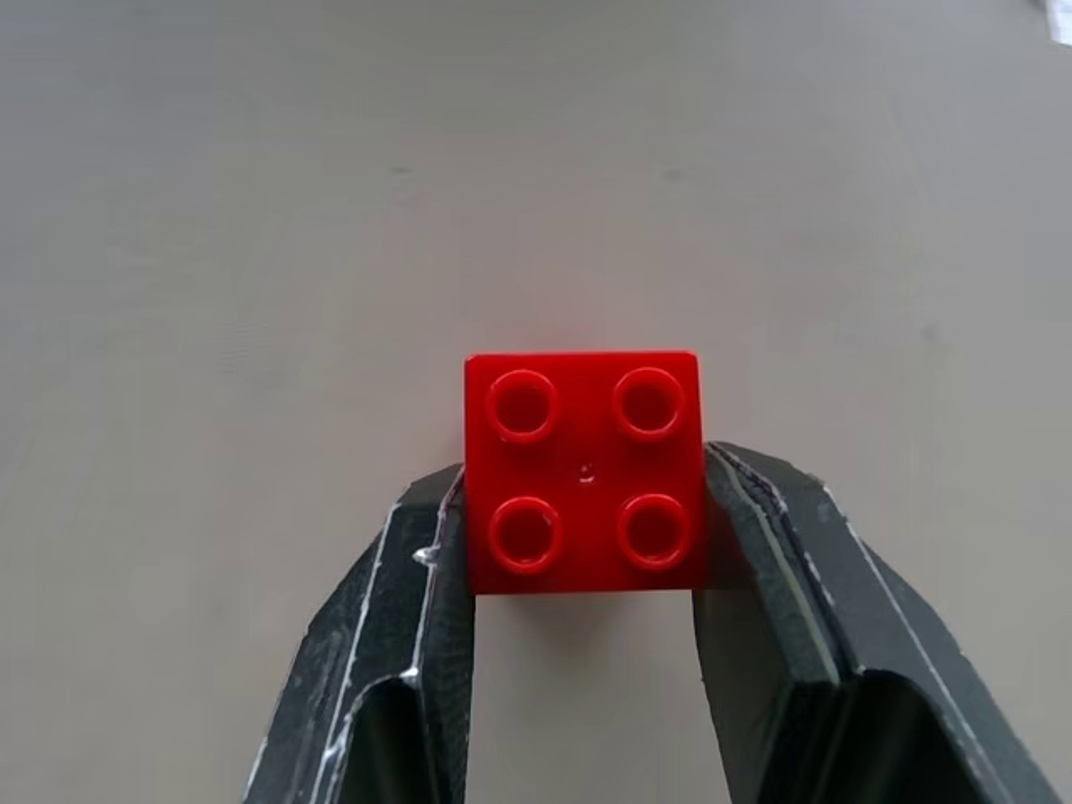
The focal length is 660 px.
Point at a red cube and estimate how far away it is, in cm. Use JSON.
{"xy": [587, 493], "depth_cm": 8.4}
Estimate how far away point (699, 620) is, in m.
0.089
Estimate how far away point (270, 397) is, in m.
0.111
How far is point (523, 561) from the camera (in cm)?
8.3
